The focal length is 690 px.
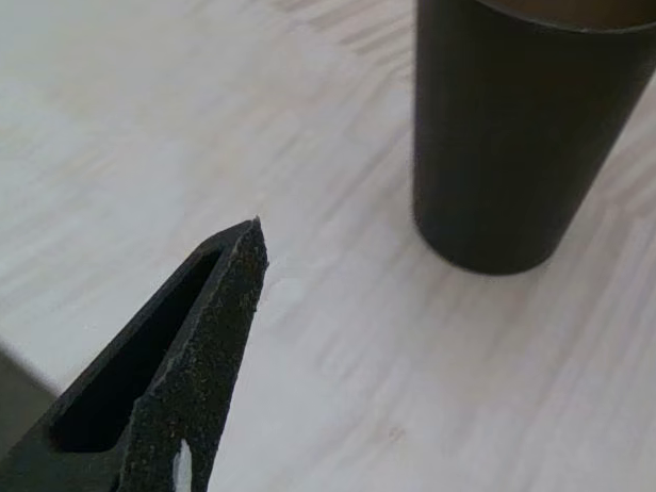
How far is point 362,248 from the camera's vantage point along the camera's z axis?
0.885 ft

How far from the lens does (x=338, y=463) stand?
21.5 centimetres

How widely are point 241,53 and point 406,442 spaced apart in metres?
0.21

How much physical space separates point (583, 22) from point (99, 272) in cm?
18.9

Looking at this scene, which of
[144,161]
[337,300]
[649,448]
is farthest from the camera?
[144,161]

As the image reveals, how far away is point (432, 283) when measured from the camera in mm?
259

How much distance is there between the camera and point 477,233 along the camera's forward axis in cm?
23.8

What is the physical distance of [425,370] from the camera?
0.770 ft

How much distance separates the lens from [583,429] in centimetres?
21.9

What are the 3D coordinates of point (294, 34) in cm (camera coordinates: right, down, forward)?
(-1.5, -10.6, 35.7)

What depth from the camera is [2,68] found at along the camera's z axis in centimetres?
33.9

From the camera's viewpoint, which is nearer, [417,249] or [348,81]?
[417,249]

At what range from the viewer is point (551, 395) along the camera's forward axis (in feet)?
0.74

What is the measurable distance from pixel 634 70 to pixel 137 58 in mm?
243

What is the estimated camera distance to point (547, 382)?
0.23m

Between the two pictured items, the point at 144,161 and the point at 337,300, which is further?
the point at 144,161

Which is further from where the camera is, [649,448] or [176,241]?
[176,241]

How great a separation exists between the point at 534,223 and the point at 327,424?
0.10 m

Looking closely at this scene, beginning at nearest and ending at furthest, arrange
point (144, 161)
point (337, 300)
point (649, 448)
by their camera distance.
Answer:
1. point (649, 448)
2. point (337, 300)
3. point (144, 161)

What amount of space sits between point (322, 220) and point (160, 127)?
0.09 m

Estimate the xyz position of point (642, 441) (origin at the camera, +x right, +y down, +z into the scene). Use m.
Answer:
(0.107, 0.067, 0.215)

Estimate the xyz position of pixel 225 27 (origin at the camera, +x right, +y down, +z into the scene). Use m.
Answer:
(-0.049, -0.109, 0.361)
